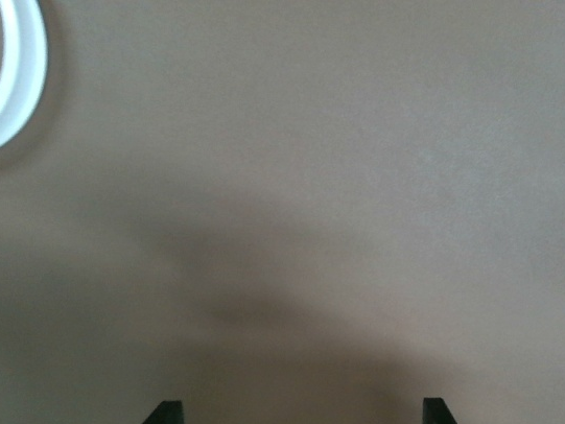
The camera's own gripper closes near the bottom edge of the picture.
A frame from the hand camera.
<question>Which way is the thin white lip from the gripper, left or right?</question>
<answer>left</answer>
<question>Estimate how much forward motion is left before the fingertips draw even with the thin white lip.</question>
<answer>About 4.0 inches, forward only.</answer>
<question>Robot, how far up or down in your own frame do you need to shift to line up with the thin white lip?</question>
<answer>Estimate: 6.3 inches up.</answer>
